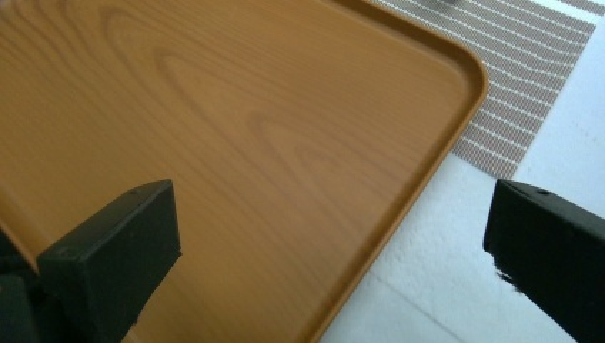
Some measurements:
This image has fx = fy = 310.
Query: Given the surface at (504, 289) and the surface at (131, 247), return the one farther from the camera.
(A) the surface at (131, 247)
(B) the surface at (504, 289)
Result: (B) the surface at (504, 289)
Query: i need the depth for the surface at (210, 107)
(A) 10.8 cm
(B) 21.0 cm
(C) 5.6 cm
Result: (B) 21.0 cm
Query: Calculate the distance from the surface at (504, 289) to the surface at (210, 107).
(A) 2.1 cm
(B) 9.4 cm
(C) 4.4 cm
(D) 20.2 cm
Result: (D) 20.2 cm
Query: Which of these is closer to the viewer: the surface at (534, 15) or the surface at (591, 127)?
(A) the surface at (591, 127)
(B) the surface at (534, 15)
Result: (A) the surface at (591, 127)
